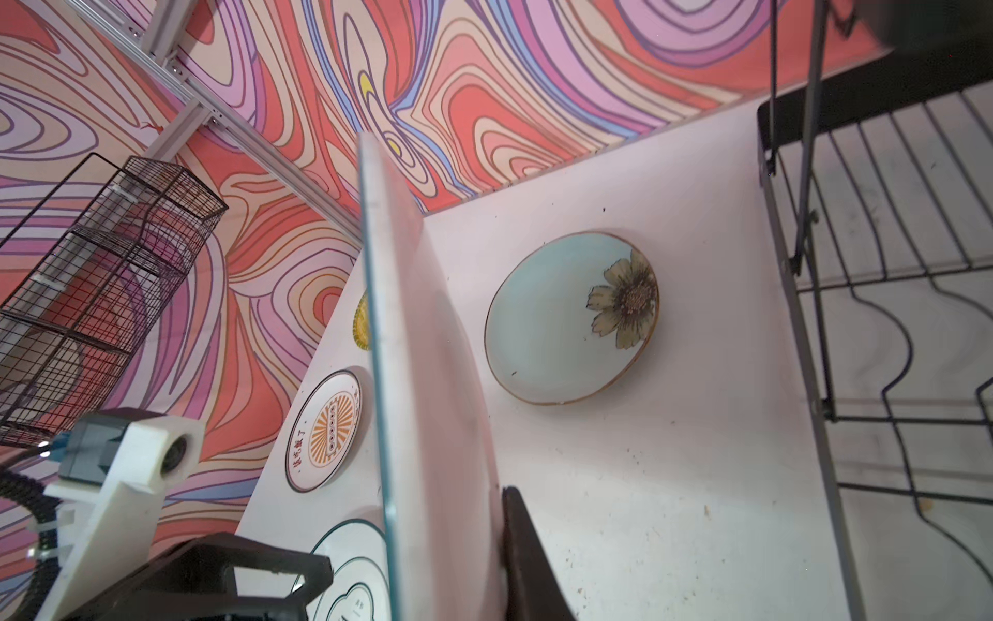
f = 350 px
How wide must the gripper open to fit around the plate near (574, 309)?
7.9 inches
